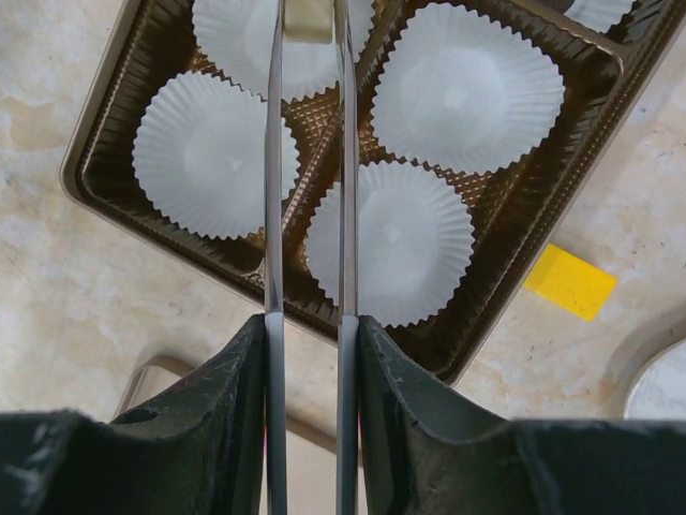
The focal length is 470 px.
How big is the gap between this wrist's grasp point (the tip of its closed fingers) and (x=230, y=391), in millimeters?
65

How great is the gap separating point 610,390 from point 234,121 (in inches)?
9.76

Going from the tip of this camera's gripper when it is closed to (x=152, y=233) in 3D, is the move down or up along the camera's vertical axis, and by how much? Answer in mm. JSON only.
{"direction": "up", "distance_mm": 32}

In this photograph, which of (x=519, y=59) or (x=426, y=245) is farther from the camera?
(x=426, y=245)

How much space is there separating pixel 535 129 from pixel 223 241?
0.517ft

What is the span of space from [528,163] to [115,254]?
0.229 meters

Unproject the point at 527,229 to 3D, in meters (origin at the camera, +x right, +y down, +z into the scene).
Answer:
(0.079, -0.012, 0.200)

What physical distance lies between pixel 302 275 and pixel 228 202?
5.4 cm

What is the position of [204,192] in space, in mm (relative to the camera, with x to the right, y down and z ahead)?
(-73, -34, 240)

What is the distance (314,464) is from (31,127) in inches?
10.02

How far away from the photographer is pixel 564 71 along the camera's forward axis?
0.685ft

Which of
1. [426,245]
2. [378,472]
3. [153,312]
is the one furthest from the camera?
[153,312]

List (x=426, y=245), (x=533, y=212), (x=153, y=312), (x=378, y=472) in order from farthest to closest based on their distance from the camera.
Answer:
(x=153, y=312), (x=426, y=245), (x=533, y=212), (x=378, y=472)

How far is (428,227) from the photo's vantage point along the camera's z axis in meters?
0.245

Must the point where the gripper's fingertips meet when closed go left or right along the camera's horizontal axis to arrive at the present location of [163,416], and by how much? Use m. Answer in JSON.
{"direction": "left", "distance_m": 0.018}

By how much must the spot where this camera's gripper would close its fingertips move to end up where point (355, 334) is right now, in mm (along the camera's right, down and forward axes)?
(12, 0, -21)

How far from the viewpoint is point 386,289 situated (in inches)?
9.95

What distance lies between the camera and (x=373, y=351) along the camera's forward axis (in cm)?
10.9

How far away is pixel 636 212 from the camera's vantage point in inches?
9.49

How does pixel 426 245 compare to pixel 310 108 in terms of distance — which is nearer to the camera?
pixel 310 108

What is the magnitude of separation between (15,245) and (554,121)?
0.992 ft

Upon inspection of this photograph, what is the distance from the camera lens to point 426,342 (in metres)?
0.226

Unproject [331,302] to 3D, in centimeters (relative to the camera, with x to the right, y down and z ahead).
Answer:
(-0.6, 2.2, 23.1)

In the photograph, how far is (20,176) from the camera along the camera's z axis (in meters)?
0.262

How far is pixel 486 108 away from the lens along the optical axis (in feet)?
0.751

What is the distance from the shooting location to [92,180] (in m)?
0.209

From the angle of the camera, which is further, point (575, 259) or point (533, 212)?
point (575, 259)
